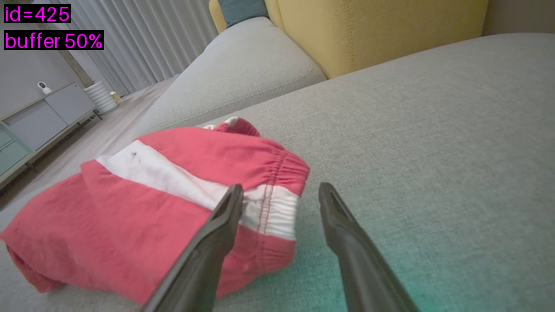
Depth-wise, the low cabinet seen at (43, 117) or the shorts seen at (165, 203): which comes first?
the shorts
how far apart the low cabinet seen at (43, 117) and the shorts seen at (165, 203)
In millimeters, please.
2850 millimeters
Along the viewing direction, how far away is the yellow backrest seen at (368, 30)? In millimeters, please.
391 millimeters
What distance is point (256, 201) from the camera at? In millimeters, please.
106 millimeters
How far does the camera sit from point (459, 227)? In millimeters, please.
110 millimeters
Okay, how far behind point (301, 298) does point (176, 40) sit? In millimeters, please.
2926 millimeters
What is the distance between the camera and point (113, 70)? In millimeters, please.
3175 millimeters
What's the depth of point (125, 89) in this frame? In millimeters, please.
3356 millimeters
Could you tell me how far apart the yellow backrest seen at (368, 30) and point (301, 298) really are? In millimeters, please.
464 millimeters
